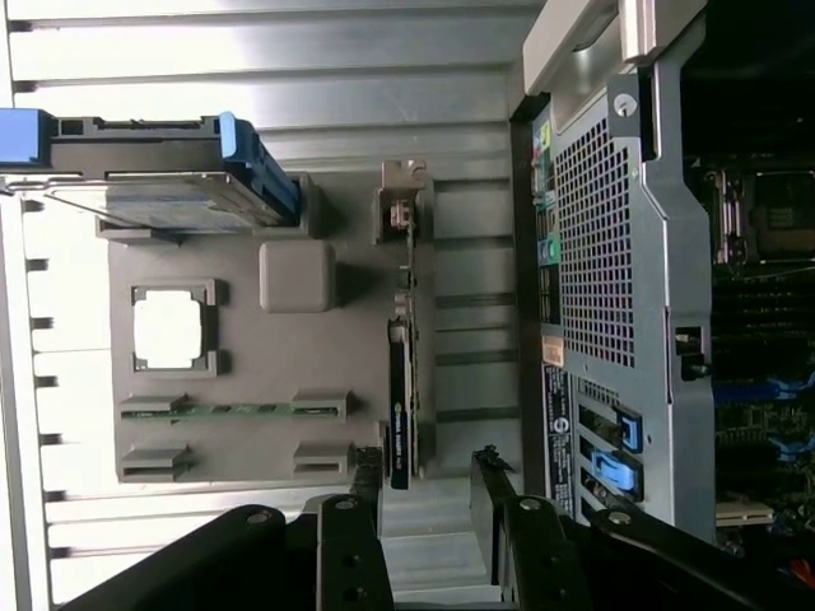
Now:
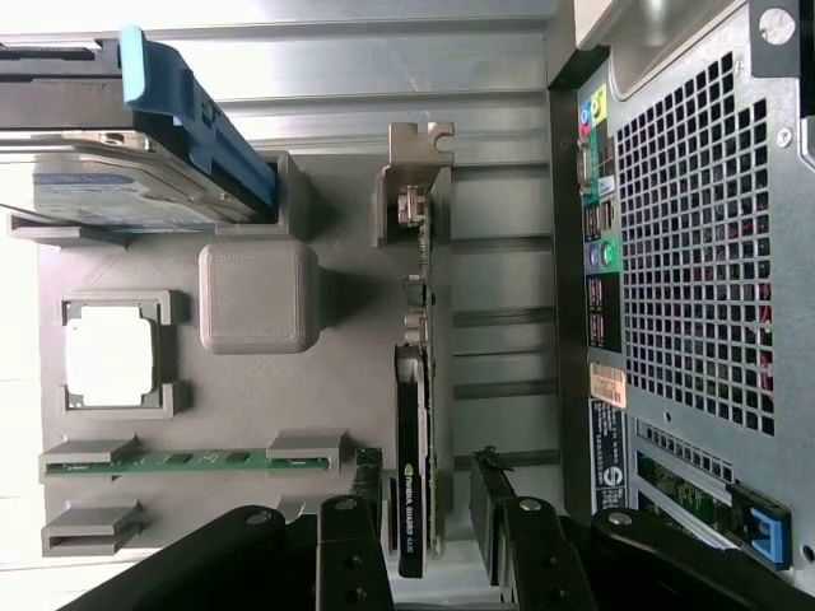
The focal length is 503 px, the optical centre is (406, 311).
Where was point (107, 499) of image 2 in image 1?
[162, 443]
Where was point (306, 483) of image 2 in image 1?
[320, 428]
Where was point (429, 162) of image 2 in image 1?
[410, 187]
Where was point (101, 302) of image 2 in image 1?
[161, 287]
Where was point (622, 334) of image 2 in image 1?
[560, 310]
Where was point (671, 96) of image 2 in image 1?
[585, 136]
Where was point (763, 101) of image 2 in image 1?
[625, 148]
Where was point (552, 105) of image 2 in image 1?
[512, 133]
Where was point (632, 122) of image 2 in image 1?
[564, 152]
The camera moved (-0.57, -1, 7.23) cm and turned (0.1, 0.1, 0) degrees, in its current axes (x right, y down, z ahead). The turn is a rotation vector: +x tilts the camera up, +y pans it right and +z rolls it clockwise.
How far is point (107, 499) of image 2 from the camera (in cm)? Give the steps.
In image 1: (162, 443)
Lens distortion: small
Corrected for the turn = (162, 443) rotated by (-0.1, -0.1, 0) degrees = (161, 444)
Parallax in y = 444 − 499 = -55 px
Pixels from centre = 444 − 311 = 133 px
Depth = (focal length × move down − pixels from centre × move ahead) / parallax = (503 × (-1) − 133 × 7.23) / (-55) = (-503 − 961.59) / (-55) = -1464.59 / (-55) = 26.6 cm
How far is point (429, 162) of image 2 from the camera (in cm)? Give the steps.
In image 1: (410, 187)
Lens distortion: small
Corrected for the turn = (410, 187) rotated by (-0.1, -0.1, 0) degrees = (409, 188)
Parallax in y = 188 − 162 = 26 px
Pixels from centre = 188 − 311 = -123 px
Depth = (focal length × move down − pixels from centre × move ahead) / parallax = (503 × (-1) − (-123) × 7.23) / 26 = (-503 − (-889.29)) / 26 = 386.29 / 26 = 14.9 cm
